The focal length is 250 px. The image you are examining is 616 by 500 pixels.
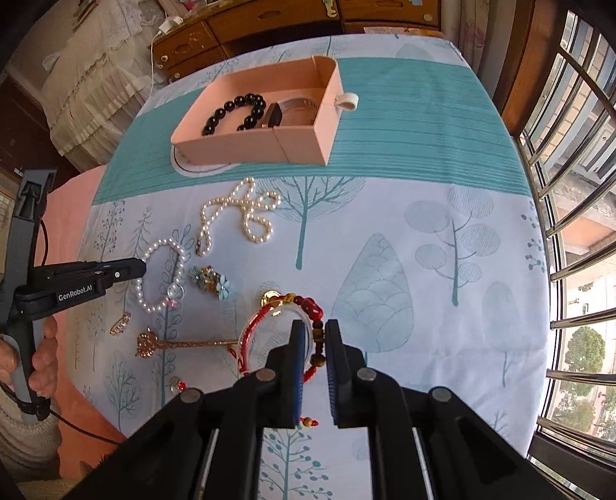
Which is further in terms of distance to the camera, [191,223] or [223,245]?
[191,223]

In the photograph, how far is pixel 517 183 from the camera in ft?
0.528

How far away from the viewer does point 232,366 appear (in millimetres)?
176

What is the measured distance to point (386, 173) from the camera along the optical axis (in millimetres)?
197

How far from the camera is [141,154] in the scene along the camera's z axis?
325mm

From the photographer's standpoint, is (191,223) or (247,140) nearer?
(247,140)

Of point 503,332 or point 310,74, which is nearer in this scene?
point 503,332

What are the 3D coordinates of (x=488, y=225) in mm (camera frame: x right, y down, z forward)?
(146, -22, 160)

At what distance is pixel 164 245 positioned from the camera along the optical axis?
236 millimetres

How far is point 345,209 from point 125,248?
0.914ft

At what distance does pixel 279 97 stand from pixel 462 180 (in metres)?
0.233

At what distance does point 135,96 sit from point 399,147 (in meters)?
1.334

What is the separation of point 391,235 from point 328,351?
0.112 meters

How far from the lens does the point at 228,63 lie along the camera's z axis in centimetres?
36.2

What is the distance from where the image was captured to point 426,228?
0.173 metres

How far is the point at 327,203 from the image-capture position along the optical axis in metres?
0.201

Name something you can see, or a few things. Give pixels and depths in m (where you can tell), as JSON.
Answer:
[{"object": "red cord bracelet", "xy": [273, 312]}, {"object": "black bead bracelet", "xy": [233, 111]}, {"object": "watch", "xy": [289, 107], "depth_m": 0.243}]

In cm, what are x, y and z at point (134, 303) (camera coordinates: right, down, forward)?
(-19.9, 5.8, 22.5)
